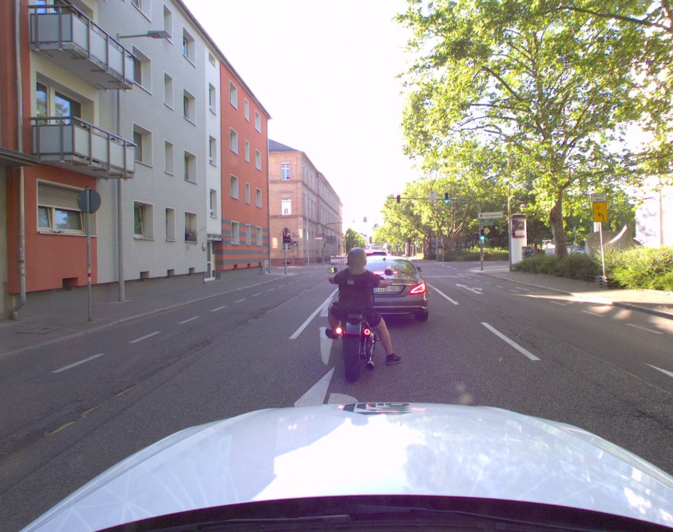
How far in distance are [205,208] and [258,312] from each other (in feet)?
36.8

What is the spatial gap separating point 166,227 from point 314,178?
42.9 m

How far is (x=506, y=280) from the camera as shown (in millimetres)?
20777

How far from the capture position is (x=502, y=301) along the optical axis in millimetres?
11615

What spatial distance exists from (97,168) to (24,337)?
5025 mm

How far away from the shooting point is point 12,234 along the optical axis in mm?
10207

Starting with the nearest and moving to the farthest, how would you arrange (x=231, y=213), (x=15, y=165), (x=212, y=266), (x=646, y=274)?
(x=15, y=165), (x=646, y=274), (x=212, y=266), (x=231, y=213)

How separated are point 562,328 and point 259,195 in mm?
25666

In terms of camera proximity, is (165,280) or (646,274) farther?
(165,280)

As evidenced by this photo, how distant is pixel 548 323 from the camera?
8134 millimetres

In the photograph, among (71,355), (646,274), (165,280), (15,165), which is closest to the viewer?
(71,355)

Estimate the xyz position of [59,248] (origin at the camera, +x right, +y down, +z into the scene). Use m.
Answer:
(-7.37, -0.48, 11.53)

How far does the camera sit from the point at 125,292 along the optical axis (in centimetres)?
1466

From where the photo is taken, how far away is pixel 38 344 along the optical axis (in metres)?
8.26

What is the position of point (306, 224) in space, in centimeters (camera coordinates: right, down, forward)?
(-362, -526, 5187)

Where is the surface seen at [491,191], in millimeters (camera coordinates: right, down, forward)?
(19461, -9113, 48514)

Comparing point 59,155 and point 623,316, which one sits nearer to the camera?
point 623,316

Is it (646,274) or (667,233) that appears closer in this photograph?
(646,274)

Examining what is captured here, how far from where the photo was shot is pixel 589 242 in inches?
672

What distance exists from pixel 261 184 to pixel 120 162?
1836 cm

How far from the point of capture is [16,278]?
10.3 meters

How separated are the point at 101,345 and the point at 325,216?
60.9m

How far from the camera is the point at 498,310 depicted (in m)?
9.94
